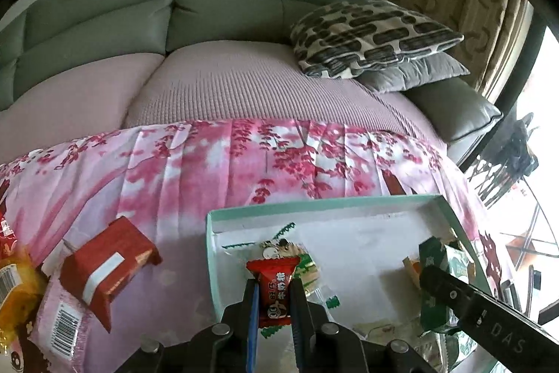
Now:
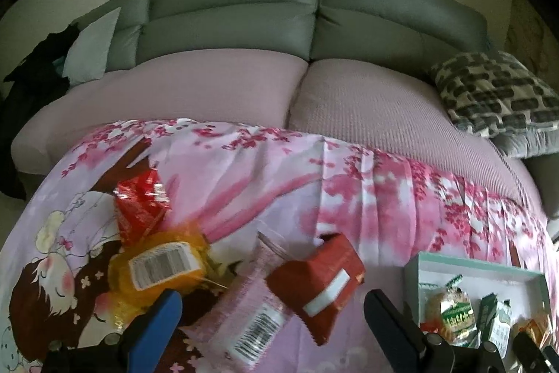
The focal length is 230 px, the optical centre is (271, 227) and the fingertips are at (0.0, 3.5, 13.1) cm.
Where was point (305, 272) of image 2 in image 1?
[74, 264]
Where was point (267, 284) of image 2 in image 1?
[60, 283]
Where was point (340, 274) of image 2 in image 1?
[111, 258]
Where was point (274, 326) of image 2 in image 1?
[72, 320]
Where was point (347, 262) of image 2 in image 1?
[124, 244]
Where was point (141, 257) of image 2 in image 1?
out of view
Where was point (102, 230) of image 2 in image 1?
out of view
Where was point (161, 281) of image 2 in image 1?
[4, 301]
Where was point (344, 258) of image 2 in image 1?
[121, 241]
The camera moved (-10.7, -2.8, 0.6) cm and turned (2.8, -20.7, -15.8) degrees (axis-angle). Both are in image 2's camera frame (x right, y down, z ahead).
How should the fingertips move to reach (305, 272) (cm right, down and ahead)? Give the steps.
In image 1: (74, 264)
Lens distortion: too large to triangulate
Depth by eye ≈ 13.9 cm
Right of the camera = (x - centre x) * depth / focal length = (305 - 271) * 13.9 / 230 = 2.1 cm
Down from the camera = (y - centre y) * depth / focal length = (272 - 227) * 13.9 / 230 = 2.7 cm
Offset = (right, down, depth) - fingertips = (2.1, 2.7, 13.9) - (0.0, 3.5, 13.1) = (2.1, -0.8, 0.8) cm
Between the fingers? maybe
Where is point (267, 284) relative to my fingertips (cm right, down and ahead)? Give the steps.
In image 1: (60, 283)
Lens distortion: too large to triangulate
Depth by eye ≈ 14.9 cm
Right of the camera = (x - centre x) * depth / focal length = (267 - 271) * 14.9 / 230 = -0.3 cm
Down from the camera = (y - centre y) * depth / focal length = (284 - 227) * 14.9 / 230 = 3.7 cm
Offset = (right, down, depth) - fingertips = (-0.3, 3.7, 14.9) - (0.0, 3.5, 13.1) = (-0.3, 0.2, 1.8) cm
Between the fingers? no
